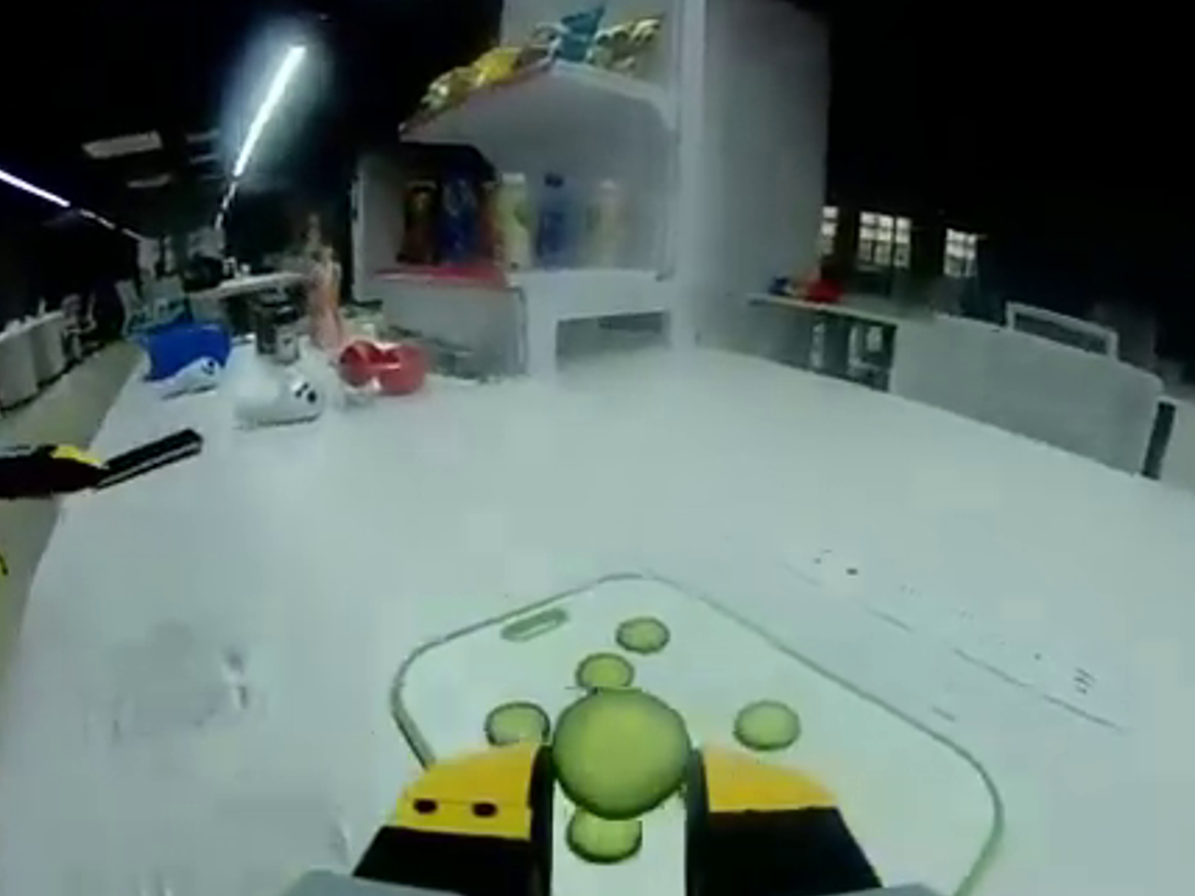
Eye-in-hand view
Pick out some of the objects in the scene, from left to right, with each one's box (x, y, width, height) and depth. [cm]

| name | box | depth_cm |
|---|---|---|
| red object | [338, 341, 89, 55] | 78.3 |
| white display shelf | [402, 61, 271, 112] | 101.5 |
| white bottle | [494, 173, 39, 98] | 92.4 |
| white bottle | [584, 179, 41, 89] | 107.0 |
| white chair | [891, 315, 270, 157] | 68.7 |
| white chair | [1005, 301, 115, 56] | 149.7 |

